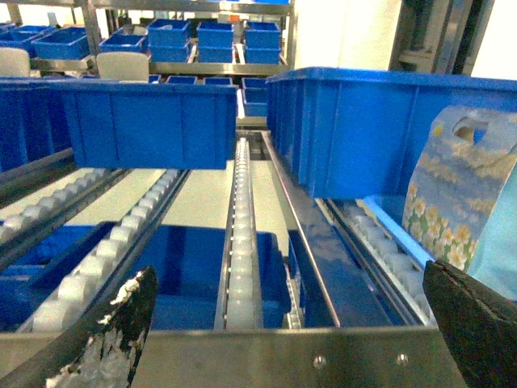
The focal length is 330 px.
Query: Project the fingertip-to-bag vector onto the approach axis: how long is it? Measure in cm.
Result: about 16.1 centimeters
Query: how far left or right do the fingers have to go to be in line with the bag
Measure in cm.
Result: right: 16.2 centimeters
